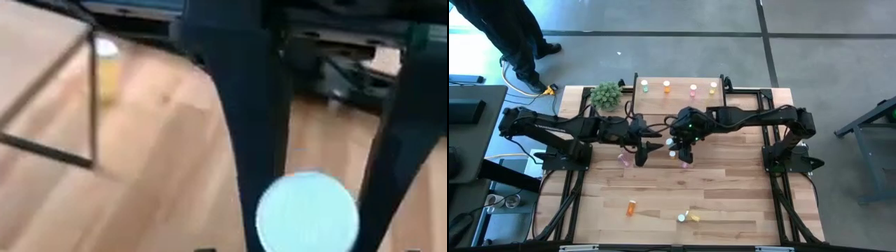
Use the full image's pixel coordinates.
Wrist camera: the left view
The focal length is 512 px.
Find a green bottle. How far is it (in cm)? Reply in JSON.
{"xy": [307, 234], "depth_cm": 13.2}
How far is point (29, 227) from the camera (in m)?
0.420
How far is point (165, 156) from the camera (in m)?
0.512
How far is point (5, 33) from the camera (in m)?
0.349
